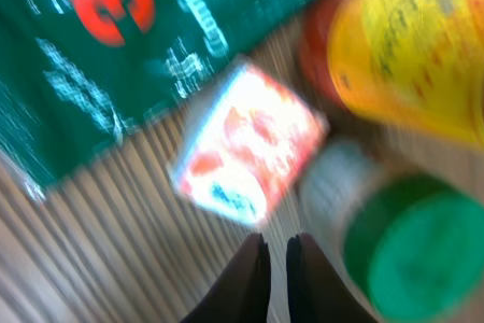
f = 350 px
How far to the side of the end effector does the teal packet lie? Answer in a sentence.
Answer:
Seen from the wrist camera, the teal packet is offset from the fingertips by 7.7 cm to the left.
How far is it, along the gripper's heading, from the fingertips to the teal packet? Answer in a sentence.
Answer:
The gripper's remaining advance to be level with the teal packet is 7.8 cm.
Fingertips: closer than 17 cm to the green cap seen at x=417, y=251?
Answer:
yep
